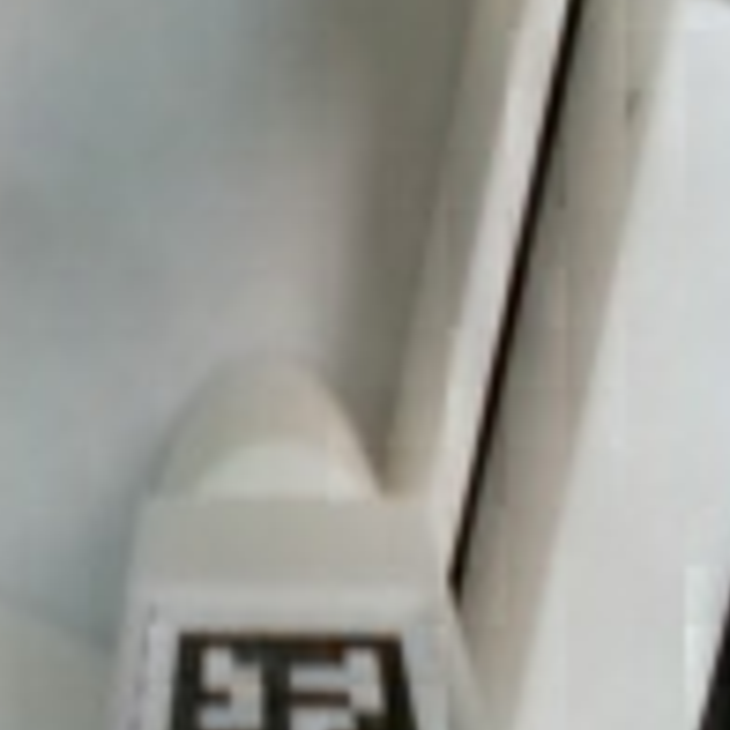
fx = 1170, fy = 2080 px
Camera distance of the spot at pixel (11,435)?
~15.5 cm

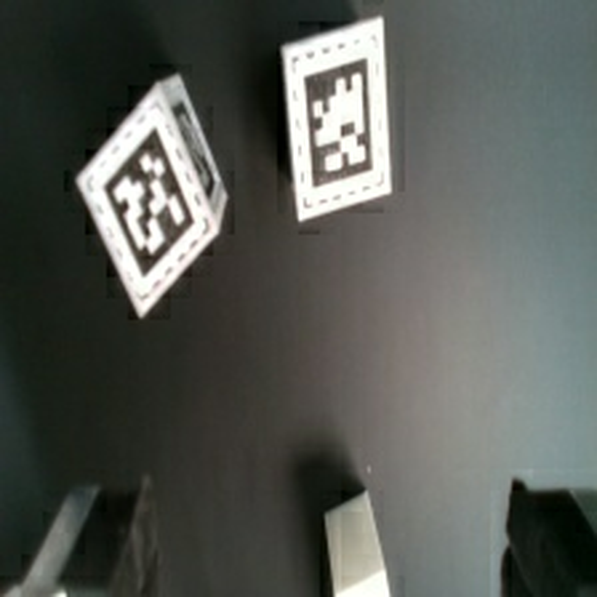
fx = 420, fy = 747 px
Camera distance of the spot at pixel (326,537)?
~18.5 cm

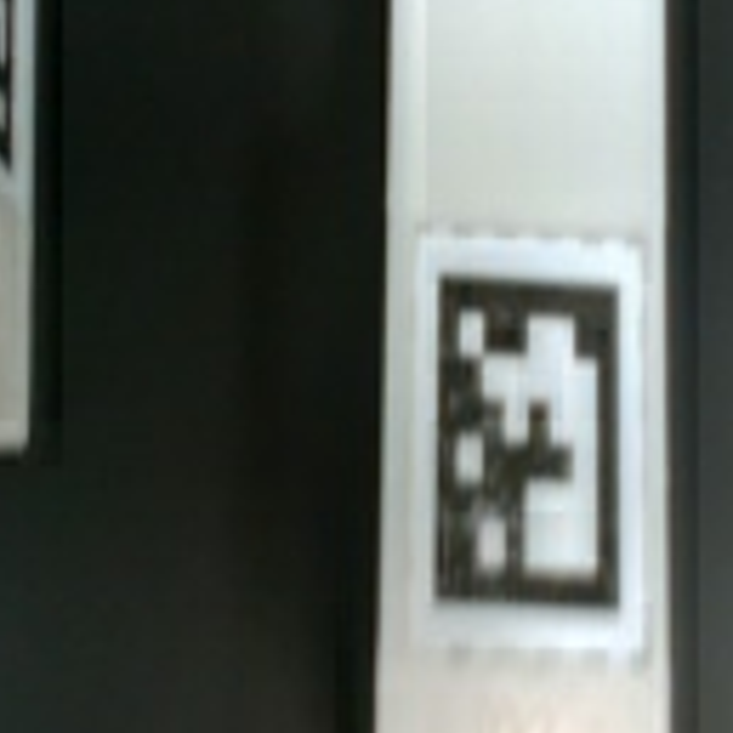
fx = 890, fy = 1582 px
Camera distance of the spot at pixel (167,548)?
~12.4 cm

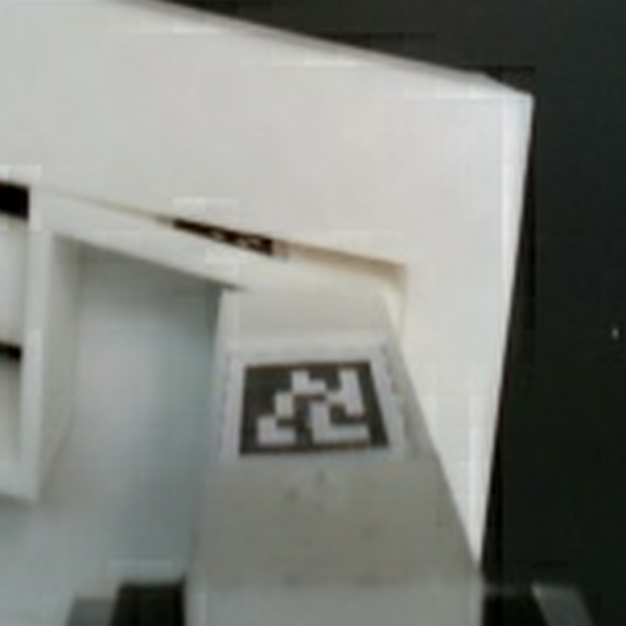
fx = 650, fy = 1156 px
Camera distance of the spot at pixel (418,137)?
~12.1 cm

